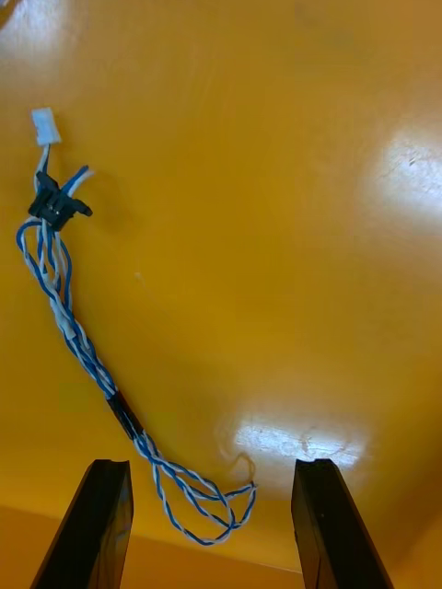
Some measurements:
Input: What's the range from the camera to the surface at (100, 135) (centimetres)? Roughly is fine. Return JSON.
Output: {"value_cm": 10}
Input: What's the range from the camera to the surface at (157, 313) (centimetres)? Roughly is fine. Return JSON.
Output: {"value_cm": 12}
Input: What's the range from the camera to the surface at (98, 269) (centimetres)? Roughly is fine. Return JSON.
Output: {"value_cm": 12}
